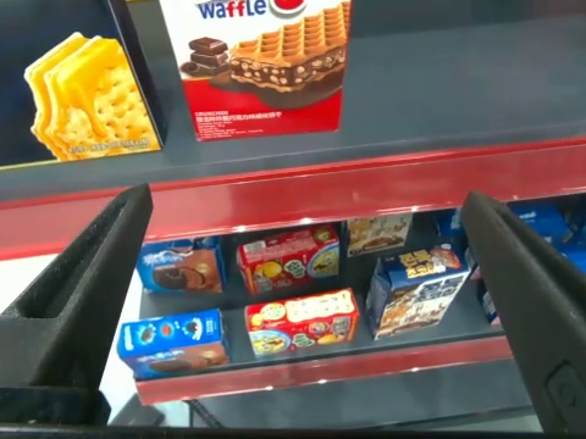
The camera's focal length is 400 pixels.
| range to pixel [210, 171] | 0.249 m |
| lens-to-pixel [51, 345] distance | 0.069 m |
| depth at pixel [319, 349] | 0.560 m |
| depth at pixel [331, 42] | 0.219 m |
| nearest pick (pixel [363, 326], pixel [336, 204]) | pixel [336, 204] |
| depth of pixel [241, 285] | 0.629 m |
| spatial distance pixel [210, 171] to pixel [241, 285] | 0.405 m |
